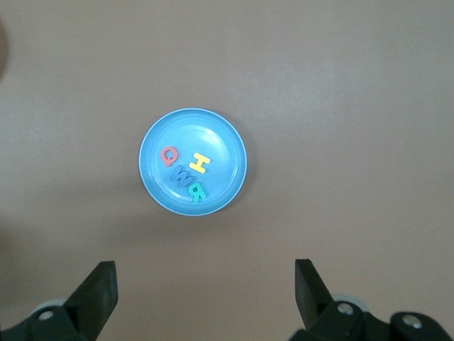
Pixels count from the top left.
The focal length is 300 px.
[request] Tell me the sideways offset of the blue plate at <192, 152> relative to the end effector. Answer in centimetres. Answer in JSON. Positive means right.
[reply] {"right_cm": -5.0}
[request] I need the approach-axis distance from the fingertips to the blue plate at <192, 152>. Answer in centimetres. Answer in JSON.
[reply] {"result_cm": 41.3}
